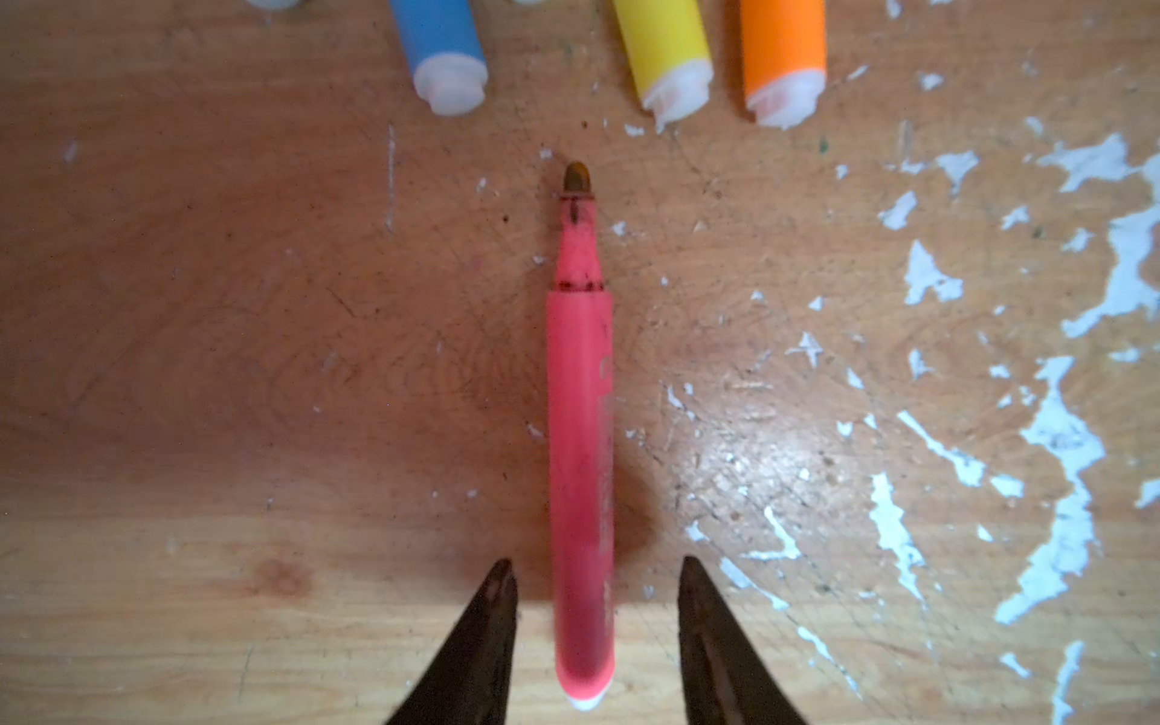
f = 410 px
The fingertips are 0.6 inches off the work surface.
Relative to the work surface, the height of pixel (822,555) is 0.0 inches.
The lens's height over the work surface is 4.0 inches.
